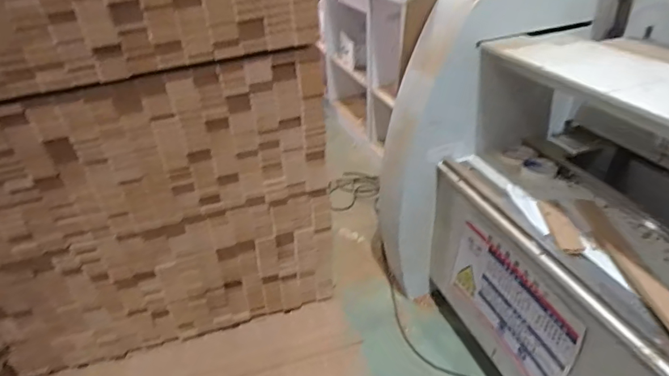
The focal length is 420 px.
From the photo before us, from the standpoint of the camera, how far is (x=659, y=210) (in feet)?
3.857

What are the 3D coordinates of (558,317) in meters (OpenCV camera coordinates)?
(0.448, 0.263, 0.910)

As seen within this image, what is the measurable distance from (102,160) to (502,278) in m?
0.921

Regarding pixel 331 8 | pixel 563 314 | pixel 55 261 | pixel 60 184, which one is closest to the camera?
pixel 60 184

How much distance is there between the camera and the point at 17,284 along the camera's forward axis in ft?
2.339

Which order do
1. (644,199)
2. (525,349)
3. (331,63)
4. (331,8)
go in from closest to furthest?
(525,349) < (644,199) < (331,8) < (331,63)

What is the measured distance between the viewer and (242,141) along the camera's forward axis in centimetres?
70.9

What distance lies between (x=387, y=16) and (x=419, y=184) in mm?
970

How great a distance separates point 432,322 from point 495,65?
826 millimetres

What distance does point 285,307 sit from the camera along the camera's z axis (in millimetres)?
952

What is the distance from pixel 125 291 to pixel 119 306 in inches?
1.96

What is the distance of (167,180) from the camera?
0.699 m

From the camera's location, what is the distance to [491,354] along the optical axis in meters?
1.186

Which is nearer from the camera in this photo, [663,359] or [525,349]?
[663,359]

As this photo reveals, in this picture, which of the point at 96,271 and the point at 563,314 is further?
the point at 563,314

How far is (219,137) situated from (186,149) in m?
0.057

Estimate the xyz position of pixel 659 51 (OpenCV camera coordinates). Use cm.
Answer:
(68.5, -29.2, 98.0)

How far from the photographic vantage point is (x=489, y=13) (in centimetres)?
103.4

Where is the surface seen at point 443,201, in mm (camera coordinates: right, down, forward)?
(304, 40, 1248)

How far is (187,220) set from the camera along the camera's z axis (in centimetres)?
75.6

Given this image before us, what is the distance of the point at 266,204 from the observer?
794 mm

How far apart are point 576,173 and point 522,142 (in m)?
0.188
